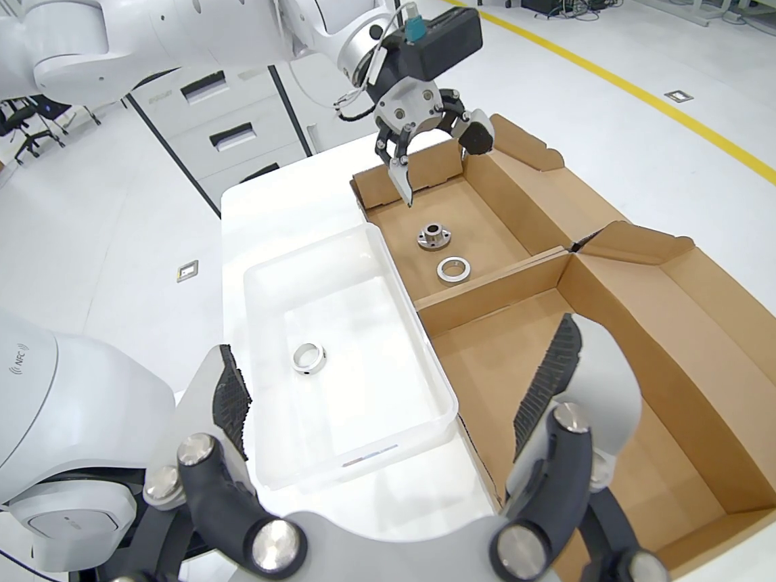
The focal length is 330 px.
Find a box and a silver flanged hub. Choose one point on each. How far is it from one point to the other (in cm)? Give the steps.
Box: at (745, 427), depth: about 27.0 cm
Silver flanged hub: at (432, 238), depth: about 52.6 cm
Gap across the image: about 35.5 cm
Depth gap = 52.6 - 27.0 = 25.6 cm
Distance = sqrt(gap across the image^2 + depth gap^2) = sqrt(35.5^2 + 25.6^2) = 43.8 cm
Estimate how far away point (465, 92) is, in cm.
223.4
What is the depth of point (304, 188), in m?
0.71
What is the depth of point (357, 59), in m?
0.34
